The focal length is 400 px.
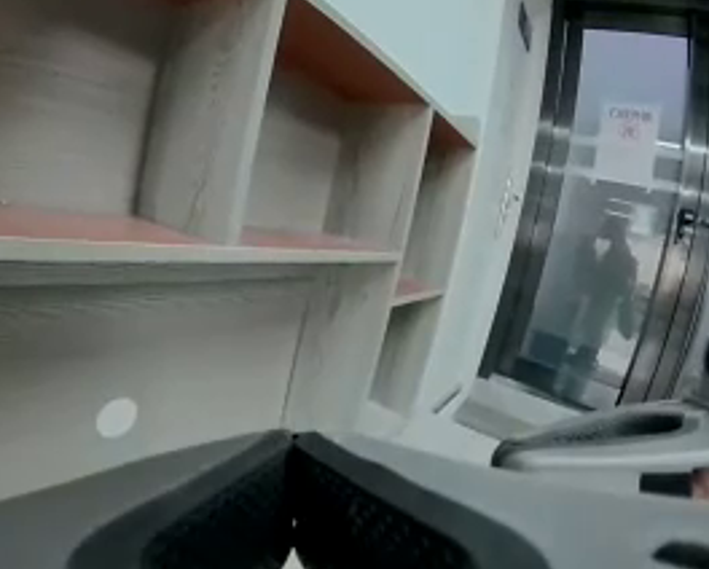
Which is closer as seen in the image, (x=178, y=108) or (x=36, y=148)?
(x=36, y=148)

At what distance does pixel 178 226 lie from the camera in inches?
12.12

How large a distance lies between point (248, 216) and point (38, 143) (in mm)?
257

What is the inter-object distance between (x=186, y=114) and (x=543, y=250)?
7.794 ft

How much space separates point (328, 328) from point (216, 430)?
22.2 cm

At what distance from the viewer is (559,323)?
236.5 centimetres

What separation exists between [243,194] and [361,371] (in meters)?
0.373

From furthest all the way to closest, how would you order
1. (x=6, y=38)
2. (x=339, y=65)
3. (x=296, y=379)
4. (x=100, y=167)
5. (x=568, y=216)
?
(x=568, y=216) → (x=296, y=379) → (x=339, y=65) → (x=100, y=167) → (x=6, y=38)

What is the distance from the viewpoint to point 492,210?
1776 millimetres

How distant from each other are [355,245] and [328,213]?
10.1 centimetres

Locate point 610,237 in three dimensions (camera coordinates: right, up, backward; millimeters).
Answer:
(1481, 243, -2172)

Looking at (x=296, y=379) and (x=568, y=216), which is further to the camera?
(x=568, y=216)

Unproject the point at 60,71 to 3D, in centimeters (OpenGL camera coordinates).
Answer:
(-23.0, 16.8, -24.2)

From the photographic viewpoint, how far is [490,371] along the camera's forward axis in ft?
8.390

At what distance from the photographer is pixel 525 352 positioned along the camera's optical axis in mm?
2470

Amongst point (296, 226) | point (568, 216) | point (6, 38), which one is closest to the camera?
point (6, 38)

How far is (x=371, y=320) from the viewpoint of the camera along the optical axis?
0.575 m

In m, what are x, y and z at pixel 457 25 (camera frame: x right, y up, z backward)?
(0.258, 0.597, -0.834)

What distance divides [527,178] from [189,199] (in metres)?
2.323

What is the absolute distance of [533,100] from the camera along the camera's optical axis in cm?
196.3

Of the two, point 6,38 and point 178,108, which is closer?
point 6,38

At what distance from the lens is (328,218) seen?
603mm

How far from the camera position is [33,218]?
216 millimetres
